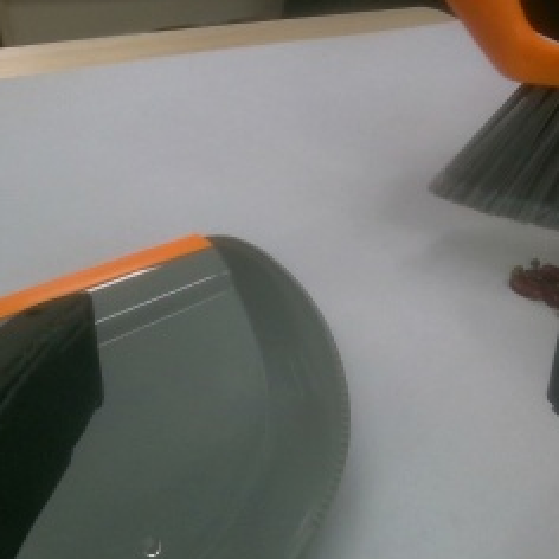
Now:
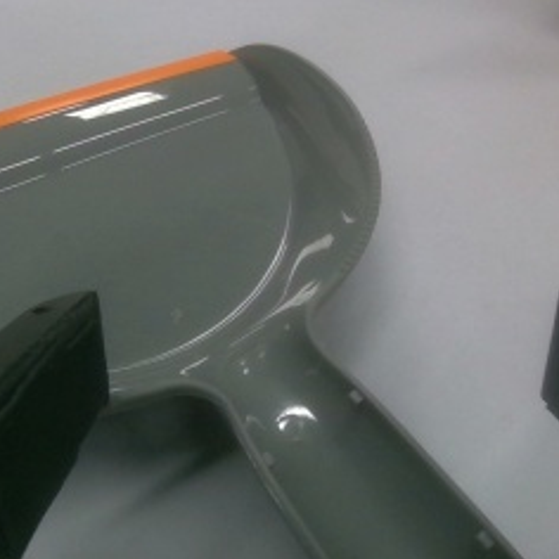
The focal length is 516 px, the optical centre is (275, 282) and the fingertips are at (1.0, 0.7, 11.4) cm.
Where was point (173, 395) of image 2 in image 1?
out of view
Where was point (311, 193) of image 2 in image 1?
[284, 396]
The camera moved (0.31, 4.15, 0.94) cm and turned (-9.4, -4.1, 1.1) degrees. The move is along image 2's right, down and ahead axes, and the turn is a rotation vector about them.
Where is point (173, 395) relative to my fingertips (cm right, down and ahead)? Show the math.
Match in image 1: out of view, so can't triangulate
Depth by eye ≈ 13.5 cm
Right of the camera = (x - centre x) · depth / focal length = (173 - 275) · 13.5 / 516 = -2.7 cm
Down from the camera = (y - centre y) · depth / focal length = (395 - 282) · 13.5 / 516 = 3.0 cm
From the fingertips = (right, down, depth) - fingertips = (-2.7, 3.0, 13.5) - (1.0, 0.7, 11.4) = (-3.7, 2.3, 2.1) cm
Between the fingers? no
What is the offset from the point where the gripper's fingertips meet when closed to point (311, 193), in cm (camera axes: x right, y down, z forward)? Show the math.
Match in image 1: (284, 396)
Lens distortion: small
With the camera's turn undone = (284, 396) rotated by (9.4, 4.1, -1.1) degrees = (322, 309)
Parallax in y = 309 - 193 = 116 px
Pixels from centre = 309 - 282 = 27 px
Depth = (focal length · move down - pixels from centre · move ahead) / parallax = (516 · 4.15 - 27 · 0.94) / 116 = (2141.4 - 25.38) / 116 = 2116.02 / 116 = 18.2 cm
Right of the camera = (x - centre x) · depth / focal length = (311 - 275) · 18.2 / 516 = 1.3 cm
Down from the camera = (y - centre y) · depth / focal length = (193 - 282) · 18.2 / 516 = -3.1 cm
From the fingertips = (right, down, depth) - fingertips = (1.3, -3.1, 18.2) - (1.0, 0.7, 11.4) = (0.3, -3.8, 6.8) cm
Between the fingers? no
